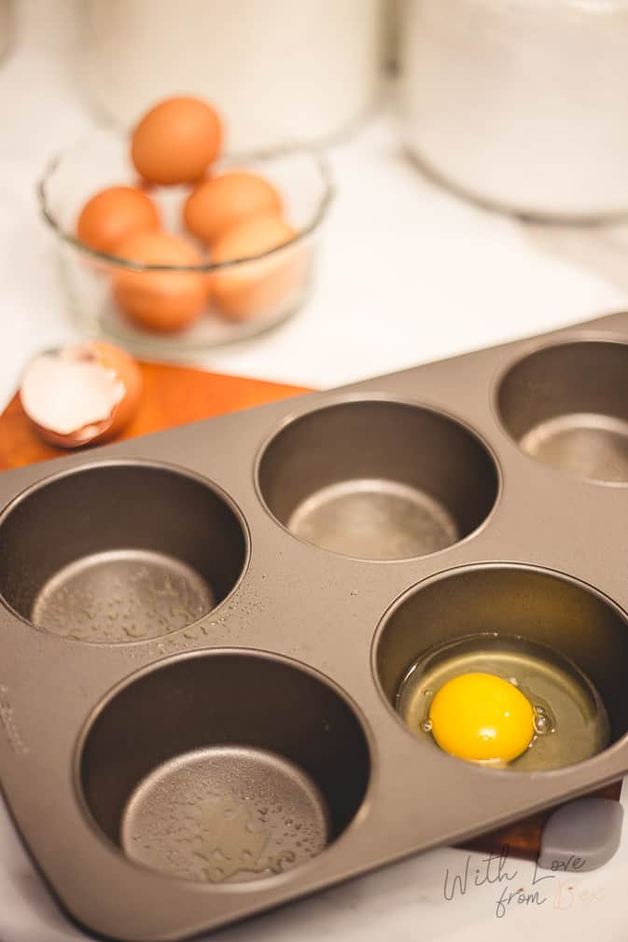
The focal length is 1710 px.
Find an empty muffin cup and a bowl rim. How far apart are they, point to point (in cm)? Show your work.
Empty muffin cup: at (226, 765), depth ~ 63.7 cm
Bowl rim: at (222, 162), depth ~ 84.6 cm
Offset in the image plane ~ 26.3 cm
Depth offset = 84.6 - 63.7 = 20.9 cm
Distance = sqrt(offset in the image plane**2 + depth offset**2) = sqrt(26.3**2 + 20.9**2) = 33.6 cm
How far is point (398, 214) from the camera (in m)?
0.882
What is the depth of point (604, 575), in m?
0.642
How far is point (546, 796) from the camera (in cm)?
57.2
